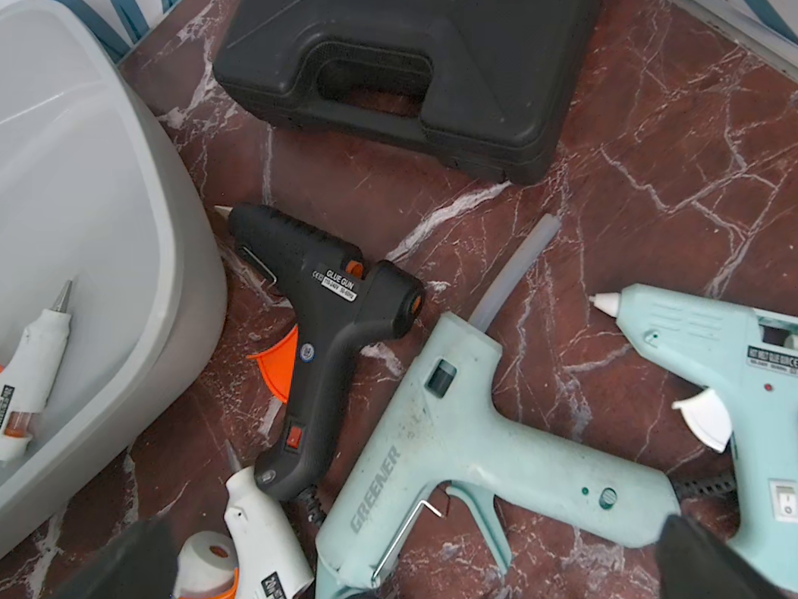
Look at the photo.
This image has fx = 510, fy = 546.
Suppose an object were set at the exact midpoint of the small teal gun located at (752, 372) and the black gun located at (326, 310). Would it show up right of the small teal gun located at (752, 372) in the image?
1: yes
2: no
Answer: 2
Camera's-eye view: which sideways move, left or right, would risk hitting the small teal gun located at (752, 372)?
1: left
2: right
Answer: 2
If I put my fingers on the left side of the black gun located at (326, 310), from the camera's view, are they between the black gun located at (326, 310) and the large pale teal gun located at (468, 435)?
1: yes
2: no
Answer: 2
